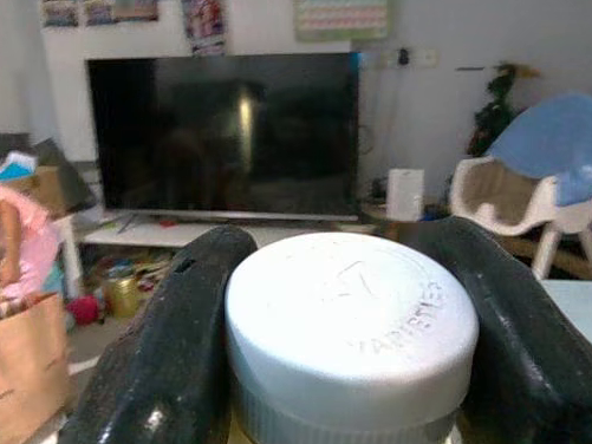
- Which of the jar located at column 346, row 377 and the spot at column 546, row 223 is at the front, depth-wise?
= jar located at column 346, row 377
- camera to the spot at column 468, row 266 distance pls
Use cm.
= 7
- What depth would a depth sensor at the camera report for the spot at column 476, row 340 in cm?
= 6
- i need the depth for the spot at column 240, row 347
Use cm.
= 6
